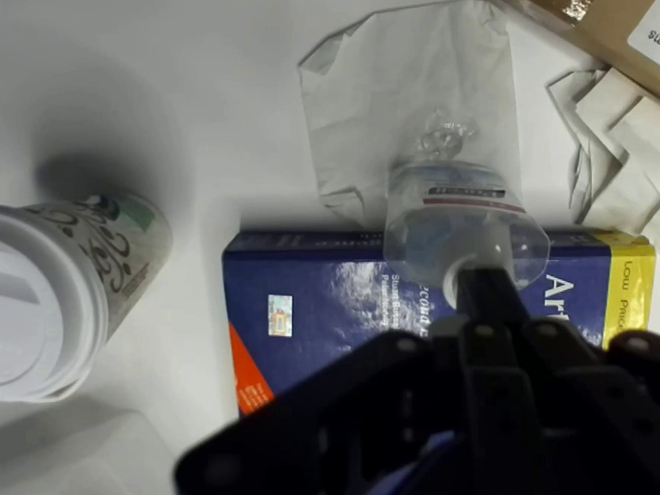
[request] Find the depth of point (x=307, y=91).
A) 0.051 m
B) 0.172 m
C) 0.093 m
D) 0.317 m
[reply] D)
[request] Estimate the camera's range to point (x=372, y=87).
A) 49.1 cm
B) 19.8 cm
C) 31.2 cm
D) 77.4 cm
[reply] C)
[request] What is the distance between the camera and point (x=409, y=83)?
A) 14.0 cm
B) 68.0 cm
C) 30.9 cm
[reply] C)
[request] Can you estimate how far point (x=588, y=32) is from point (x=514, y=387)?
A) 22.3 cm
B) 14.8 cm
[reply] A)
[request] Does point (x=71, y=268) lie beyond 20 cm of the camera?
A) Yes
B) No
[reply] A)
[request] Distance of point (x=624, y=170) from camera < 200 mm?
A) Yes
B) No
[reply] B)
